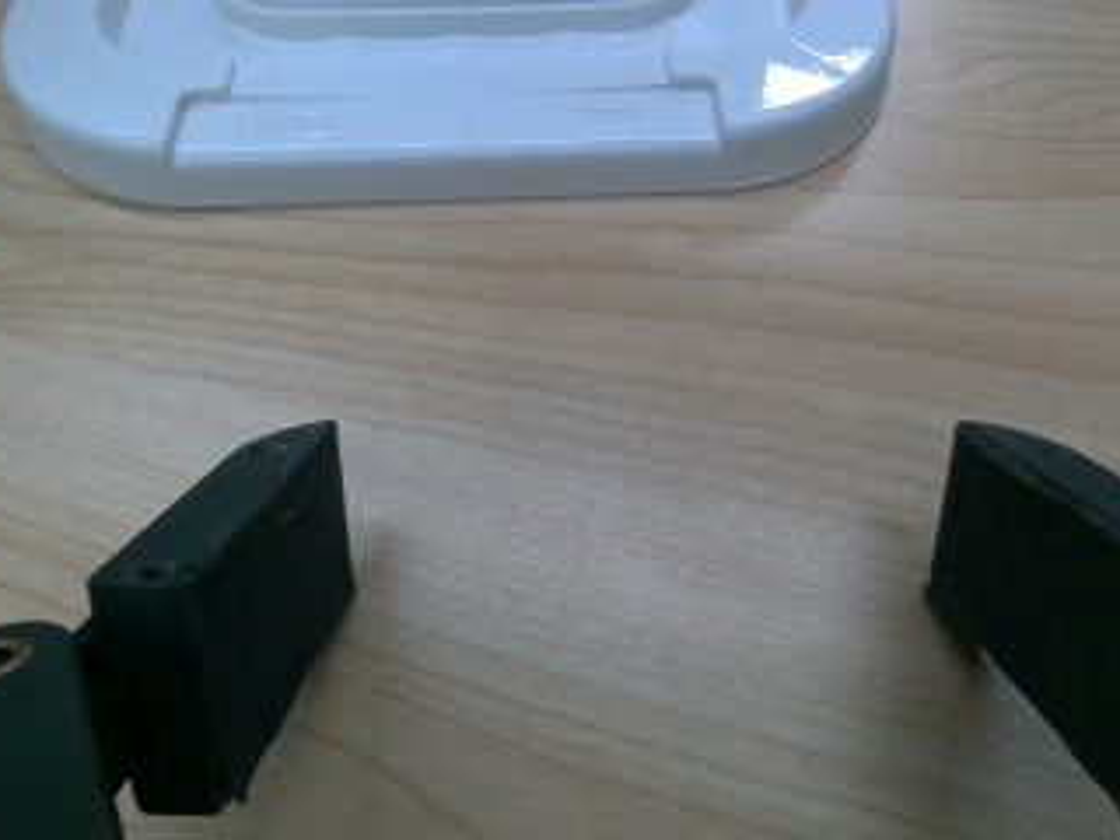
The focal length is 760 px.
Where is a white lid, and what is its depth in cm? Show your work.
Position in the image: (449, 89)
Endpoints: (19, 103), (880, 103)
Size in the image = 880 − 19 = 861 px
Real size ≈ 15.2 cm
Distance = focal length × real size ÷ size in the image = 760 × 15.2 ÷ 861 = 13.4 cm
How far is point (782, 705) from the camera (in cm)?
9.5
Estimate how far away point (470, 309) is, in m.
0.12
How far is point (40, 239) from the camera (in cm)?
13.1
